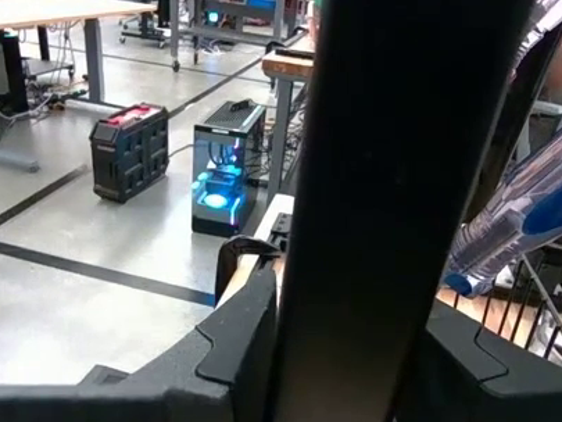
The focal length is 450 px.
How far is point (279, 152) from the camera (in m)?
1.873
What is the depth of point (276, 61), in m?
1.693
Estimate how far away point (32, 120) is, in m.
2.879
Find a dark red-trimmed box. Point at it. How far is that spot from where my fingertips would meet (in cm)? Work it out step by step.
Where the fingertips would meet: at (329, 294), depth ≈ 11.0 cm
Dark red-trimmed box: at (129, 149), depth ≈ 209.3 cm
Ahead = object depth − fingertip depth = 209.3 − 11.0 = 198.3 cm
Right of the fingertips ≈ -74.5 cm
Down from the fingertips ≈ -32.7 cm
Total distance = √(ahead² + right² + down²) = √(198.3² + (-74.5)² + (-32.7)²) = 214.3 cm
